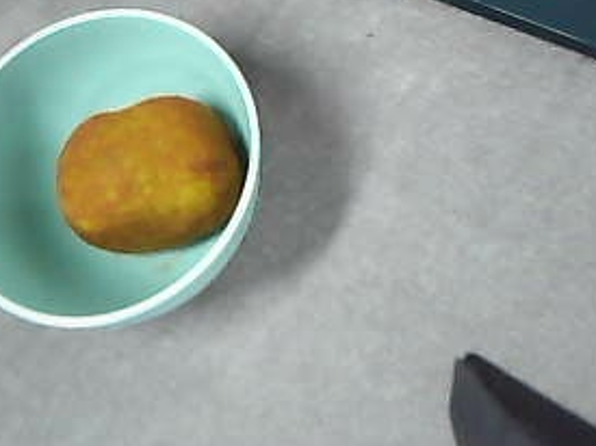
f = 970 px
How far away from the viewer does the desk @ (423,202) sit? Answer in a sentence.

From the viewpoint of this photo, the desk @ (423,202) is 14.6 inches away.

Guess how far the bowl @ (1,191) is from the lens. Use a full sentence.

The camera's distance to the bowl @ (1,191) comes out to 14.4 inches.

Between the spot at (436,442) and the golden fruit @ (146,174), what's the distance? Answer in a sentence.

A straight line from the spot at (436,442) to the golden fruit @ (146,174) would be 5.3 inches long.

depth of the golden fruit @ (146,174)
Answer in a sentence.

As far as I can tell, the golden fruit @ (146,174) is 13.4 inches from the camera.

Say the depth of the spot at (61,399). Tell me briefly.

The spot at (61,399) sits 14.6 inches from the camera.

The spot at (330,418) is how far from the camera? Tell me briefly.

The spot at (330,418) is at a depth of 13.9 inches.

